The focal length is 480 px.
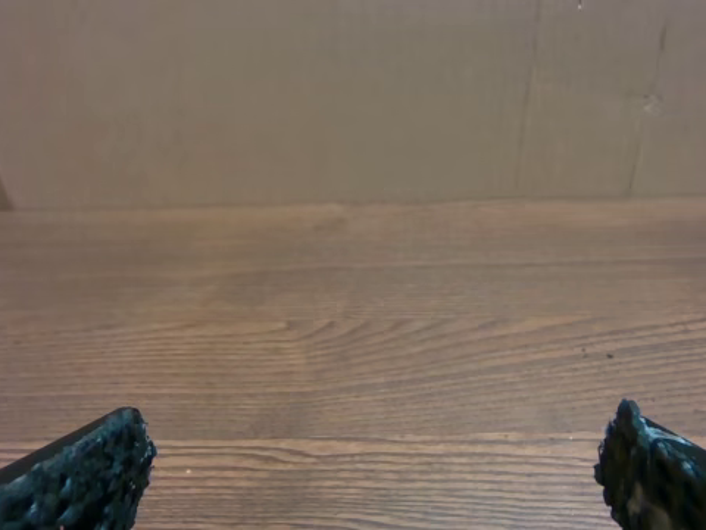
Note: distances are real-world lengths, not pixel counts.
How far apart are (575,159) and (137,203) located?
56.0 cm

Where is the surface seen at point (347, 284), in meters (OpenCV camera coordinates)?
(-0.004, 0.019, 0.454)

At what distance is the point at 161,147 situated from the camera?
0.60 m

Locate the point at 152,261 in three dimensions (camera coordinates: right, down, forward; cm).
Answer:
(-21.2, -0.4, 52.2)

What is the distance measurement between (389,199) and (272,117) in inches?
6.77

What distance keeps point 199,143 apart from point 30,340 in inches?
11.36

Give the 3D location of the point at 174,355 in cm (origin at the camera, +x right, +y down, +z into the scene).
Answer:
(-13.9, 7.1, 38.2)

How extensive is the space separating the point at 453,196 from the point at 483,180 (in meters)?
0.04

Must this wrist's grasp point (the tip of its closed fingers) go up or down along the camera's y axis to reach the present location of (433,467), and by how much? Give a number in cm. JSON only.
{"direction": "down", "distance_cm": 8.4}

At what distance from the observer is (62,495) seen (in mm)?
74

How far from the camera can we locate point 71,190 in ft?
2.09

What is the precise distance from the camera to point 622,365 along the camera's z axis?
1.092ft

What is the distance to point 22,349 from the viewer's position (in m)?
0.40

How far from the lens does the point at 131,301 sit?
17.91 inches

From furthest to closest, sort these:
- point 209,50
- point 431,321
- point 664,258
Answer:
point 209,50 → point 664,258 → point 431,321

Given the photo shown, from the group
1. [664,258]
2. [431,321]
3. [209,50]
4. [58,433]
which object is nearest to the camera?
[58,433]

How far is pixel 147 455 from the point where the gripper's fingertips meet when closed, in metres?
0.05

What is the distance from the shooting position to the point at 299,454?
29.2 cm

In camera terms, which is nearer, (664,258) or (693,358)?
(693,358)

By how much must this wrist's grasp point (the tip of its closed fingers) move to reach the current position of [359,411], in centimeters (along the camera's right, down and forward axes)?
(-0.1, 6.3, 22.3)

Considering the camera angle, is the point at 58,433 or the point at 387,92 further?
the point at 387,92

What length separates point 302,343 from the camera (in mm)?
382

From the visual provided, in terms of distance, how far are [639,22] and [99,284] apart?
622 millimetres

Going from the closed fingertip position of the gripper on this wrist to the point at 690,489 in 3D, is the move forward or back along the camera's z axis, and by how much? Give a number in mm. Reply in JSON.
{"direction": "back", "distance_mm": 26}

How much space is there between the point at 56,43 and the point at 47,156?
0.462 feet

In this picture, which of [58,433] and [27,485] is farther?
[58,433]

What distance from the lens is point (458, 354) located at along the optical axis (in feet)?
1.17
